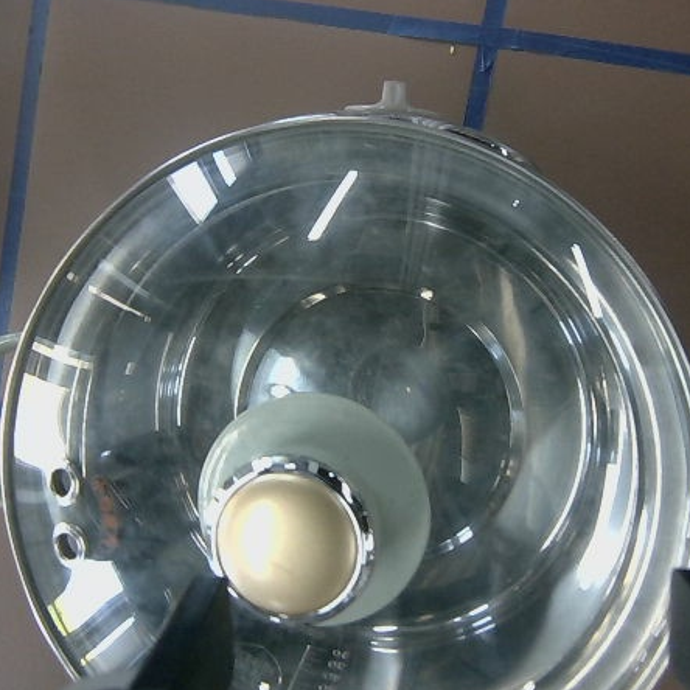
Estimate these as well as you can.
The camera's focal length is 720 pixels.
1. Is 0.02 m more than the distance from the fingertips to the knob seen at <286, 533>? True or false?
False
